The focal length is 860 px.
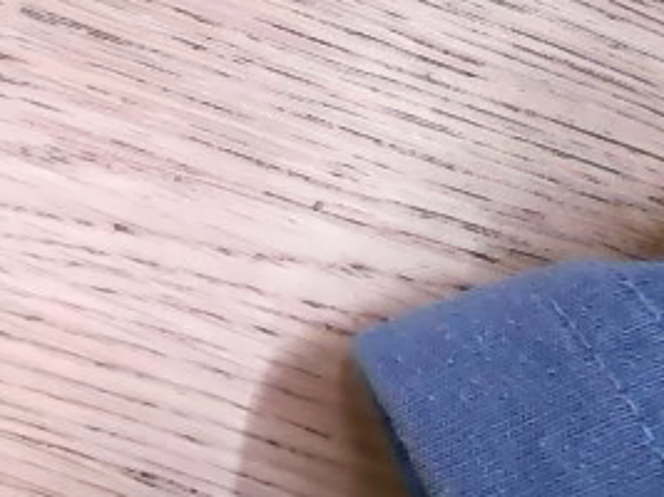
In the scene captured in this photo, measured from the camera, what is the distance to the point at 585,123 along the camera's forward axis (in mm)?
115

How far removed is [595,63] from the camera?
117 mm

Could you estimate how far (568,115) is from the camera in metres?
0.115

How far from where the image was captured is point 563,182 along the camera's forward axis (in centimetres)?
11.3
